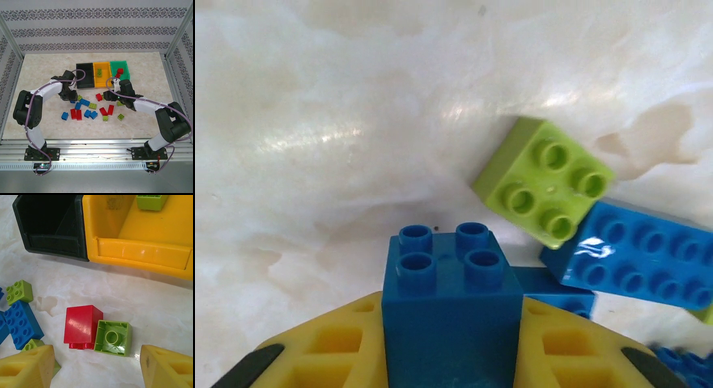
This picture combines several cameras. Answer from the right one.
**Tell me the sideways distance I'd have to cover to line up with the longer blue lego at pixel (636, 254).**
right by 66 mm

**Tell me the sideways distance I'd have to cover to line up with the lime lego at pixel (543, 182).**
right by 28 mm

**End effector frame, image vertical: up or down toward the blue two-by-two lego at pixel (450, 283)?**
up

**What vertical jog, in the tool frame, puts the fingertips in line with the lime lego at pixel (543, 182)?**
up by 33 mm

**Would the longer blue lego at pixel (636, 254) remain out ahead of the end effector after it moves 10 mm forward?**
yes

